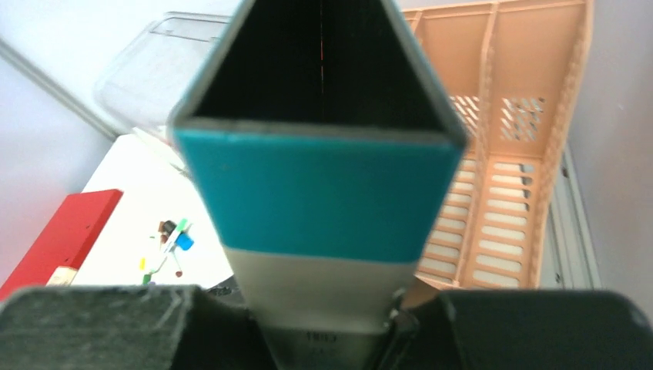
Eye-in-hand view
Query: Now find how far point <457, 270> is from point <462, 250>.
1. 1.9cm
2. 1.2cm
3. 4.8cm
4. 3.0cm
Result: 4.
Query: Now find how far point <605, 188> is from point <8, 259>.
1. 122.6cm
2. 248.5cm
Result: 1.
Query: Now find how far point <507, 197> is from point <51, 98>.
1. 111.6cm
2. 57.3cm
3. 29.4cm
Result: 1.
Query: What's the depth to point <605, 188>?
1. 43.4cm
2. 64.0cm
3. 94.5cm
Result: 1.
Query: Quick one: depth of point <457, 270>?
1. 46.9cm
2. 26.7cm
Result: 1.
